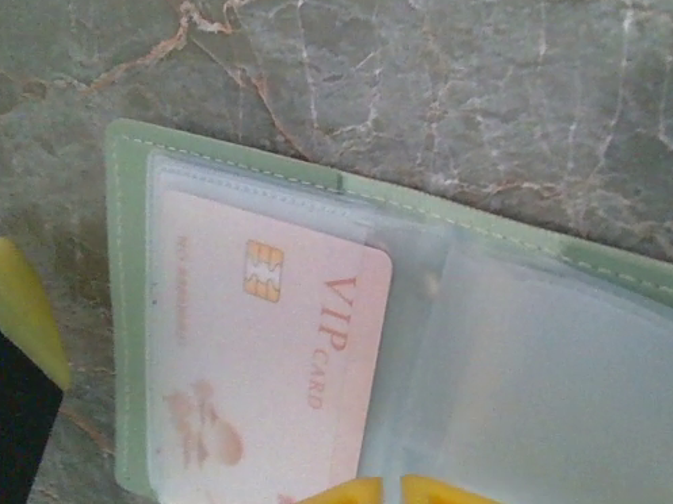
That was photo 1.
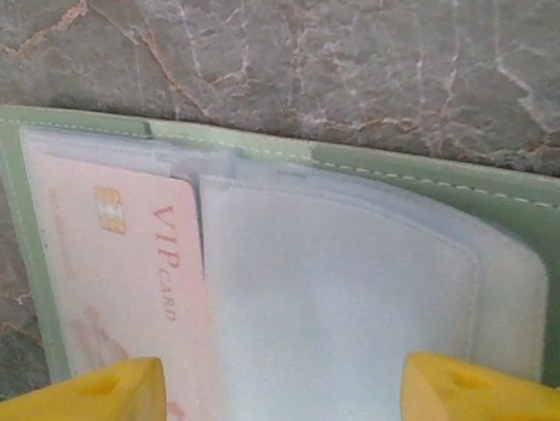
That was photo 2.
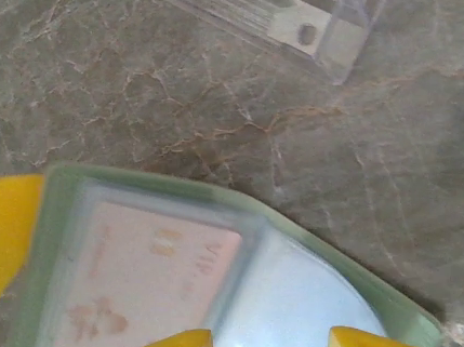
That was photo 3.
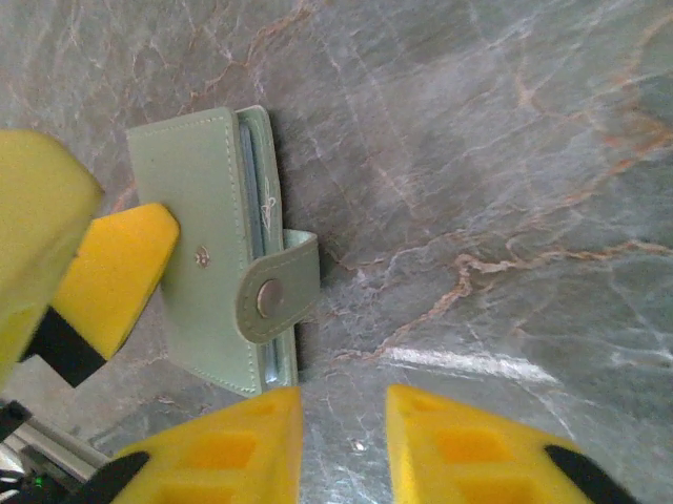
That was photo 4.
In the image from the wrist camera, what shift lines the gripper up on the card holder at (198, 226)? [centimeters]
The lateral and vertical move bringing the gripper in line with the card holder at (198, 226) is 5.3 cm to the left and 1.2 cm up.
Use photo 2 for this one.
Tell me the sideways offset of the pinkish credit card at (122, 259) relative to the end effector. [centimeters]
The lateral shift required before the jaws line up with the pinkish credit card at (122, 259) is 3.9 cm to the left.
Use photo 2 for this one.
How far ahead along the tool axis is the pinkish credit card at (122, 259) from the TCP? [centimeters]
The approach depth from the fingertips to the pinkish credit card at (122, 259) is about 4.7 cm.
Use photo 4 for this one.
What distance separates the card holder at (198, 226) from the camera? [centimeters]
The z-distance from the camera to the card holder at (198, 226) is 15.3 cm.
